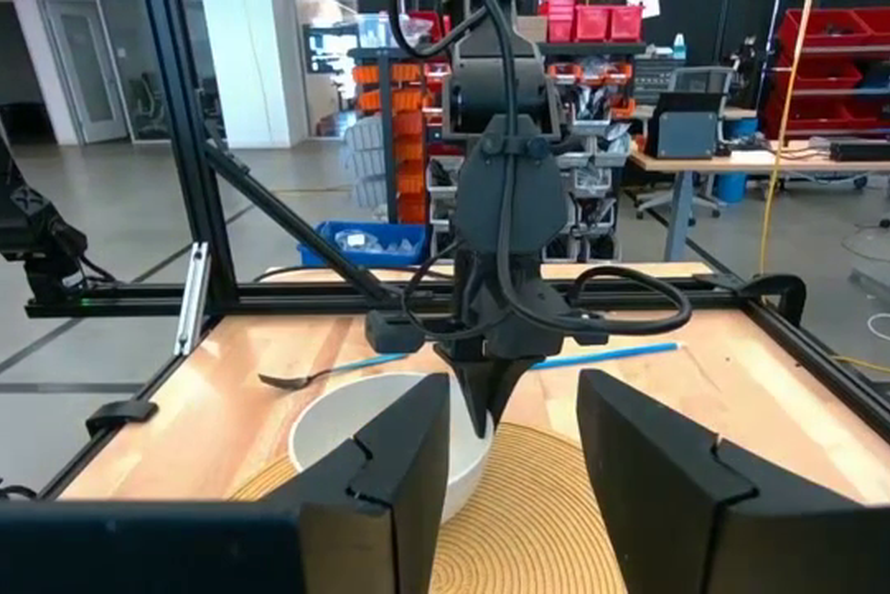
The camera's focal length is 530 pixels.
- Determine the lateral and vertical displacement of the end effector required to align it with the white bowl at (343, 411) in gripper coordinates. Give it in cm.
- 11.0 cm to the left, then 19.0 cm down.
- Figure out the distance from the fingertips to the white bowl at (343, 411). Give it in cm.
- 36.1 cm.
